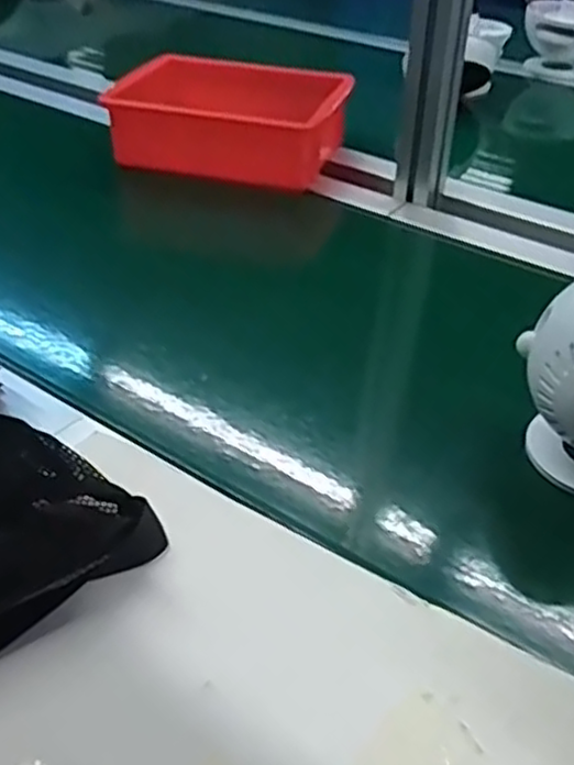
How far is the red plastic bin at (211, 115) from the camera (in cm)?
84.1
